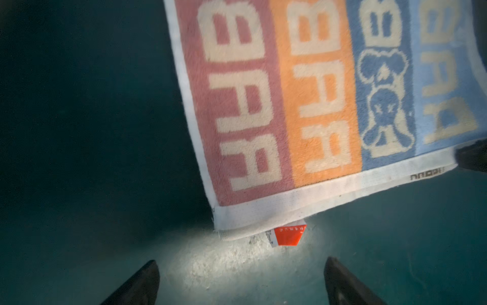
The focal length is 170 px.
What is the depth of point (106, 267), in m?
0.116
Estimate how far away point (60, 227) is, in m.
0.108
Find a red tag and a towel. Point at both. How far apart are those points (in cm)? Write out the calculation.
Red tag: pixel (288, 235), depth: about 13.3 cm
Towel: pixel (303, 105), depth: about 12.6 cm
Offset in the image plane: about 9.3 cm
Depth offset = 13.3 - 12.6 = 0.7 cm
Distance = sqrt(offset in the image plane^2 + depth offset^2) = sqrt(9.3^2 + 0.7^2) = 9.3 cm
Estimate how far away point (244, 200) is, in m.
0.121
